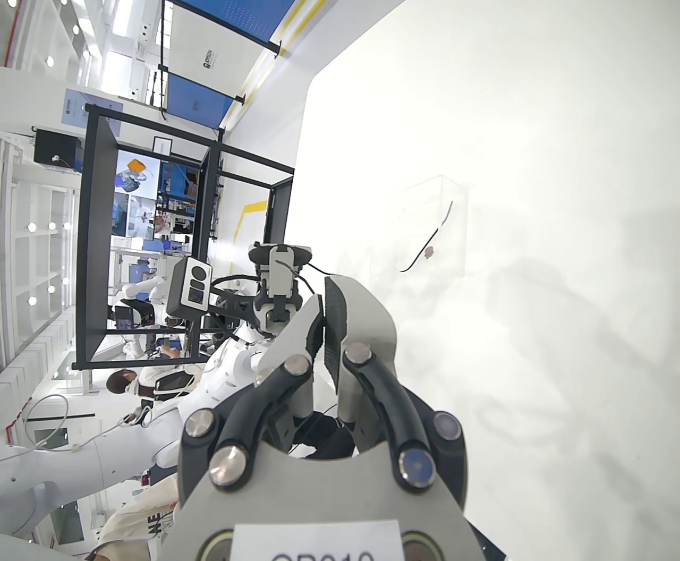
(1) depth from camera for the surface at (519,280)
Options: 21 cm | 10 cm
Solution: 21 cm
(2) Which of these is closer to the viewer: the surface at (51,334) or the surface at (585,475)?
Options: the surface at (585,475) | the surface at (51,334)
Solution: the surface at (585,475)
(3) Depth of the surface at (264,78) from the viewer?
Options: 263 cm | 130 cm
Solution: 263 cm
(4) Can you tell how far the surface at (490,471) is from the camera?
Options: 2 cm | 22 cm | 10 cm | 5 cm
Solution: 22 cm
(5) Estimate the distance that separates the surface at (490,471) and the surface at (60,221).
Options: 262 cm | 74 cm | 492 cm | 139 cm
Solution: 492 cm
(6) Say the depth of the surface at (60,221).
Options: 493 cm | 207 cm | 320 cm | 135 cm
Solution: 320 cm
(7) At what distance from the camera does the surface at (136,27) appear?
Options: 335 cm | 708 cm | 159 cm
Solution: 335 cm
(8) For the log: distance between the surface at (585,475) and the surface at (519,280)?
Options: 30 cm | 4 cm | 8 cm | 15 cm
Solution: 15 cm
